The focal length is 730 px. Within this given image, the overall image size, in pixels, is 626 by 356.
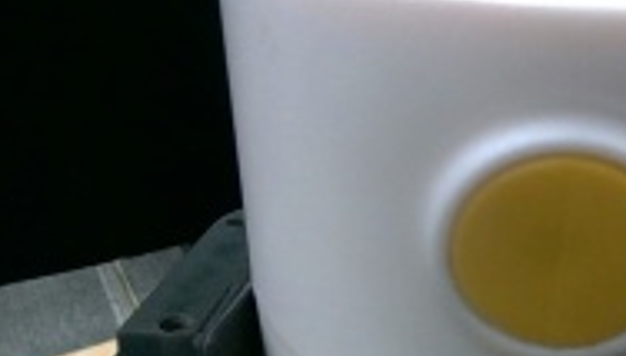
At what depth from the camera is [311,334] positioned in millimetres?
63

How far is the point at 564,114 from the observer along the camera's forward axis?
44 millimetres

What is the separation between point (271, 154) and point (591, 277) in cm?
2.7

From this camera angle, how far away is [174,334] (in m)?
0.07

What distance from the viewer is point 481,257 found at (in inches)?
1.95

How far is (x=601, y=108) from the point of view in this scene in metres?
0.04

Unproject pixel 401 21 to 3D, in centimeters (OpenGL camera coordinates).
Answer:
(0.6, 1.0, -4.6)

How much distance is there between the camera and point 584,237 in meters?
0.05

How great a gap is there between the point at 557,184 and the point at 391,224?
0.041 feet

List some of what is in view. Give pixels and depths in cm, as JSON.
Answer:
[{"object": "yellow button", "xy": [561, 251], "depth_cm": 4.8}]

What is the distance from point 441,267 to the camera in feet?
0.17

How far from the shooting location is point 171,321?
76 millimetres

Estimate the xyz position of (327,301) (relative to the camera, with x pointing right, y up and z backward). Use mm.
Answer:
(1, -10, -60)
